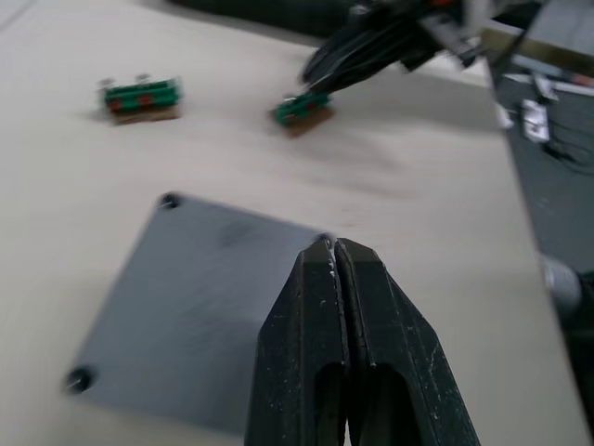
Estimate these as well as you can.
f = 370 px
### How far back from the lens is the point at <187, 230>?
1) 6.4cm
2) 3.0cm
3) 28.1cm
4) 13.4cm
4)

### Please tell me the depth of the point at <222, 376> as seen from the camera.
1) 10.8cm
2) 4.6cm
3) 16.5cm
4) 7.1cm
1)

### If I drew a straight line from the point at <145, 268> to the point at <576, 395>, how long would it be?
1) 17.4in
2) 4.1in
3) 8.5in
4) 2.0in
3)

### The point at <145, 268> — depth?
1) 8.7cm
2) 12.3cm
2)

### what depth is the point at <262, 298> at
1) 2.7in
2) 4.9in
2)

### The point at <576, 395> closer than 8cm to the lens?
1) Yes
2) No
2)

